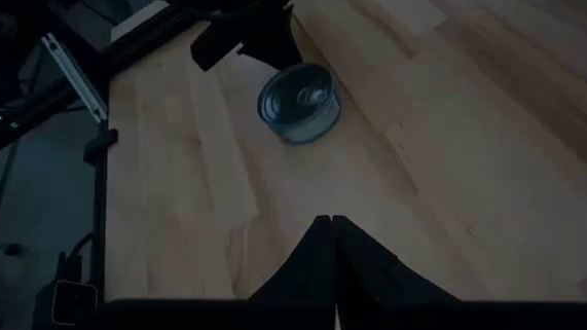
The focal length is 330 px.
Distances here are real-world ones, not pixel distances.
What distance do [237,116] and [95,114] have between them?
0.283 meters

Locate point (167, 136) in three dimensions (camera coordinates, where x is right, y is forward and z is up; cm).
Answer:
(-17.2, 45.6, 3.9)

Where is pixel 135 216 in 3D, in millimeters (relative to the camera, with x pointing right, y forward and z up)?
(-190, 401, -62)

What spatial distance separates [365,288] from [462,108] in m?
0.286

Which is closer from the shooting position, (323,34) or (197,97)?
(323,34)

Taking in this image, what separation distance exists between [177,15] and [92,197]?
0.339m

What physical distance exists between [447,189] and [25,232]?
2.411 metres

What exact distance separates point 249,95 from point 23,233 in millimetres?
2215

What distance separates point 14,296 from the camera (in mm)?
1703

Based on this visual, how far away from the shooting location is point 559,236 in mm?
224

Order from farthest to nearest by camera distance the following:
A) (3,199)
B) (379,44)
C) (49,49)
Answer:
(3,199), (49,49), (379,44)

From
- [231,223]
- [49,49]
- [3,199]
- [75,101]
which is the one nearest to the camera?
[231,223]

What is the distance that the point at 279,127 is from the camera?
0.339 meters

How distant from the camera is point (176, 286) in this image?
328mm

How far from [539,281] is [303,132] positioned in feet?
0.734

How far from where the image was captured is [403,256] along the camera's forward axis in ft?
0.847

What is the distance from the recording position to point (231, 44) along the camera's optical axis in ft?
0.996

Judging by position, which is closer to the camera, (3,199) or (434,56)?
(434,56)

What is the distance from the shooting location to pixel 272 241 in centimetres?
31.0

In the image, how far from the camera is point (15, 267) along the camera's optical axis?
1823mm

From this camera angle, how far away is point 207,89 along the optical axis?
0.474m

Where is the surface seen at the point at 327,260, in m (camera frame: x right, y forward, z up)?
(0.007, 0.071, -0.021)

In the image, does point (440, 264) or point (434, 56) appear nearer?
point (440, 264)
